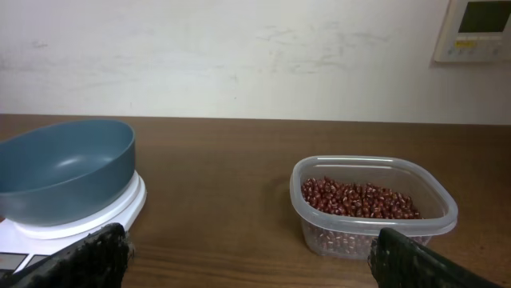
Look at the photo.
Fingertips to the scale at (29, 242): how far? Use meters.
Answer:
Roughly 0.321 meters.
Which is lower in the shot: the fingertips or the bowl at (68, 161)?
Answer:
The fingertips.
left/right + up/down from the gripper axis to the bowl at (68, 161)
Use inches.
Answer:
Left 10.6 inches, then down 4.2 inches.
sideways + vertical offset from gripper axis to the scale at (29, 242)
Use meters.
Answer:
Left 0.249 meters, then down 0.147 meters.
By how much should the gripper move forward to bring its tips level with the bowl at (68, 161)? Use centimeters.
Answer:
Roughly 25.3 centimeters.
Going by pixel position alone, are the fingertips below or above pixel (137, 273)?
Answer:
Above.
